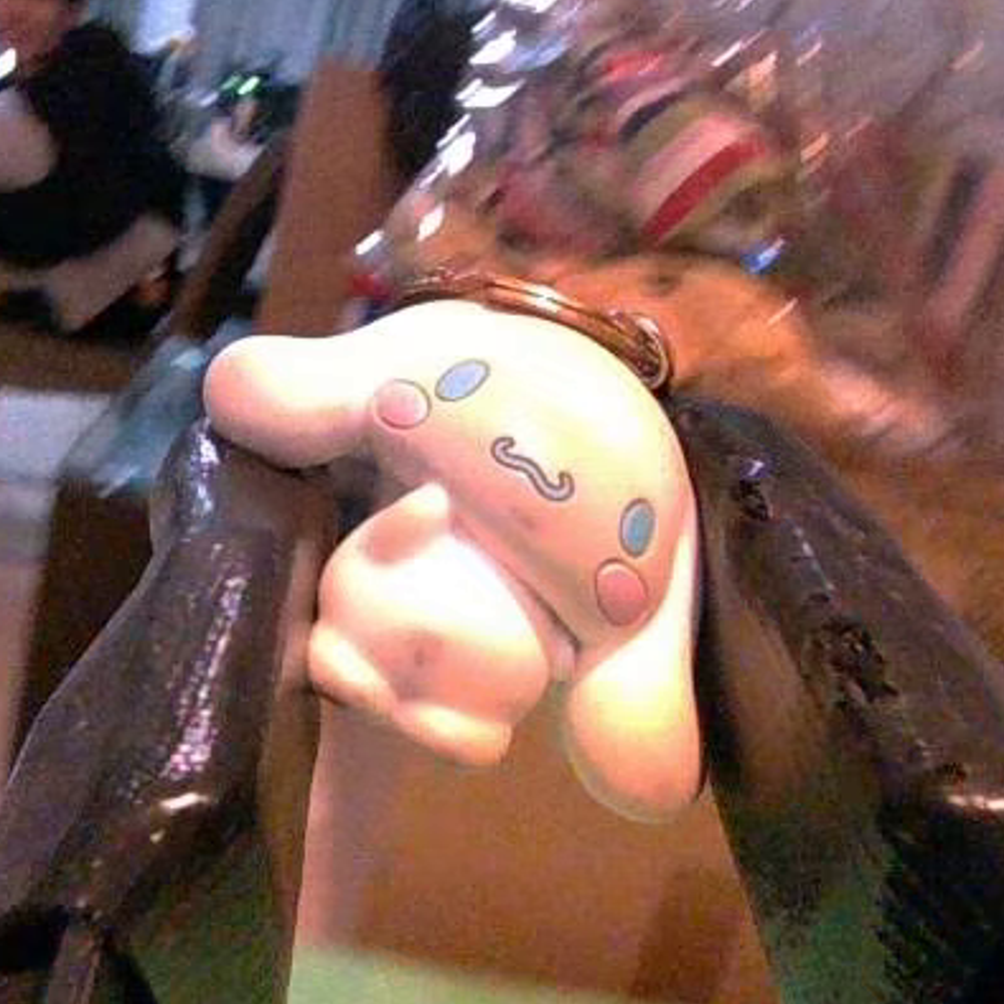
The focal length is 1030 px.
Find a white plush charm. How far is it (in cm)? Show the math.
Location: (529, 563)
Edges: (321, 604), (695, 530)
Apparent size = √((695 − 321)² + (604 − 530)²) = 381 px
Real size ≈ 3.0 cm
Depth = focal length × real size ÷ apparent size = 1030 × 3.0 ÷ 381 = 8.1 cm
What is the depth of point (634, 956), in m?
0.497
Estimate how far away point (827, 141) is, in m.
0.511
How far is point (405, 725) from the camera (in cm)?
7.8
